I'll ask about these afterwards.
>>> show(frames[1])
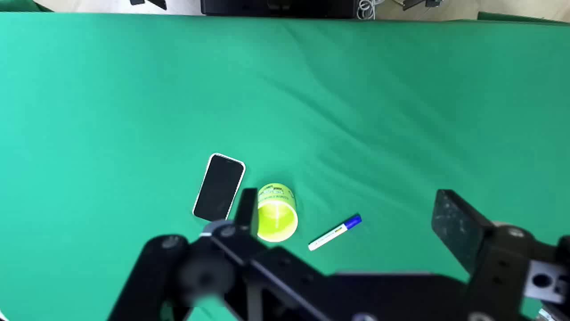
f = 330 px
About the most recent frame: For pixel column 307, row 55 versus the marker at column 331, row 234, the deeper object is the marker at column 331, row 234.
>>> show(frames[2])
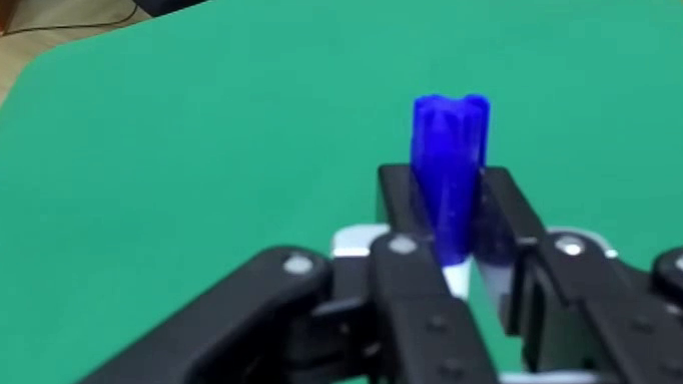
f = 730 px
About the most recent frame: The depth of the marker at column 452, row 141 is 16cm.
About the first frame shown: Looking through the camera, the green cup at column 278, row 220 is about 66cm away.
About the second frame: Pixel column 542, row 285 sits 13cm from the camera.
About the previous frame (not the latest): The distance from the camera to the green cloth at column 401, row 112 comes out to 66cm.
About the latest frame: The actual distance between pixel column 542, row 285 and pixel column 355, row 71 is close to 59cm.
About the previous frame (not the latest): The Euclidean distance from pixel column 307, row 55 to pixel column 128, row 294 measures 59cm.
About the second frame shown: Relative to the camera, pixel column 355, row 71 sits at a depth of 70cm.
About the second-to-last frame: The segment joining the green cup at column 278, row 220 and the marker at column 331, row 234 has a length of 14cm.
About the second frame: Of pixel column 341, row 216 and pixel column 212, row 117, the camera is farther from pixel column 212, row 117.
